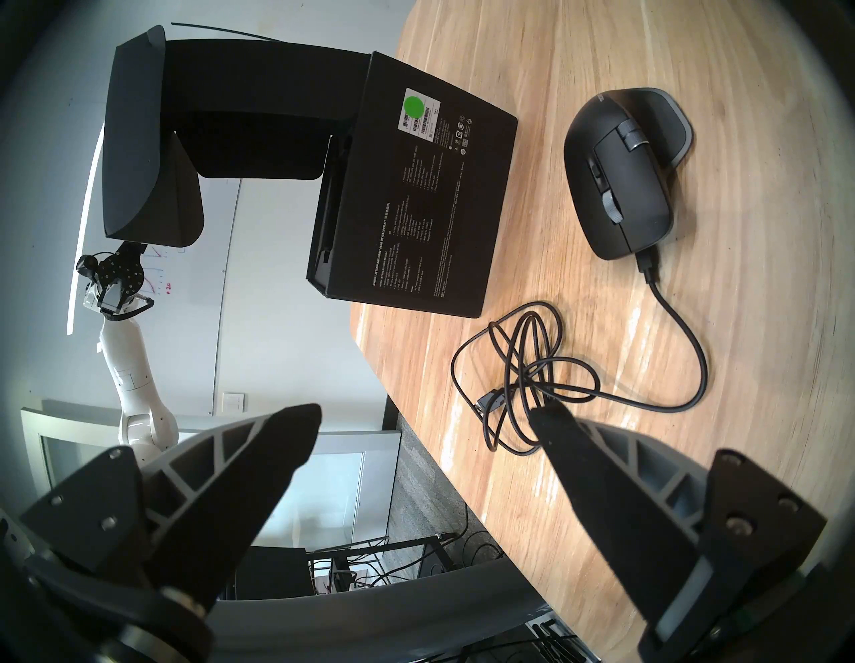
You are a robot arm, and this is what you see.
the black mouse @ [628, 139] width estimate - 67 millimeters
